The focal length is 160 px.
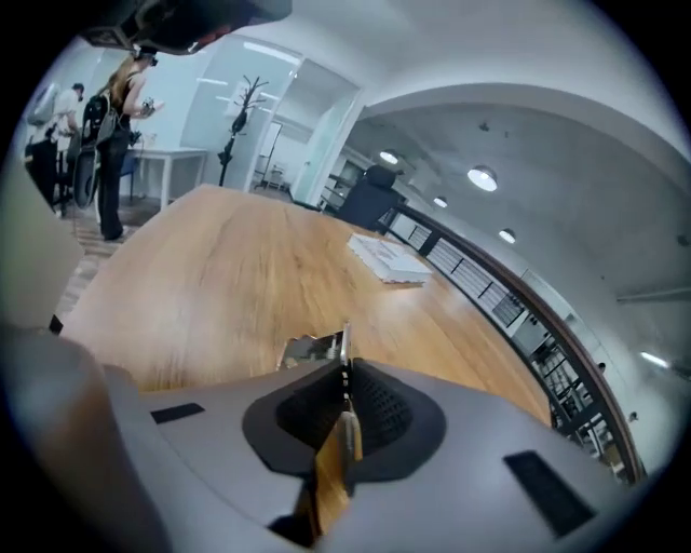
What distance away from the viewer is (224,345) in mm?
117

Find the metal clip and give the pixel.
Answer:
(321, 349)

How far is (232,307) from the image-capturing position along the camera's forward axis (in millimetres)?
151

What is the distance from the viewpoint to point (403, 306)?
1.067 feet

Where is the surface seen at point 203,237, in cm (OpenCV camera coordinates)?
(-23.5, -6.7, 20.9)

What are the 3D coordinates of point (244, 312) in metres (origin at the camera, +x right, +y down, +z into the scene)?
(-0.110, 0.035, 0.153)

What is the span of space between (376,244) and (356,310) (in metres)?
0.267

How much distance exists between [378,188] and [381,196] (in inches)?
4.34

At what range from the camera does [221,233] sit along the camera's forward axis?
0.240 metres

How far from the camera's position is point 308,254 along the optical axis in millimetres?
319

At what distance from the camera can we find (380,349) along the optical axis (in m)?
0.201

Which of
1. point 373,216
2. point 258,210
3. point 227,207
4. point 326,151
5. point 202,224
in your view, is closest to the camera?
point 202,224

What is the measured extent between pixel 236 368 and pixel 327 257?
26.9 cm

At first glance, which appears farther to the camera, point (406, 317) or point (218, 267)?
point (406, 317)

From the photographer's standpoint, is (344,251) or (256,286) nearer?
(256,286)

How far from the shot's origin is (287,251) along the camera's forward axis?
29.4 centimetres

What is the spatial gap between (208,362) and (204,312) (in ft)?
0.174

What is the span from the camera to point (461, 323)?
399 mm
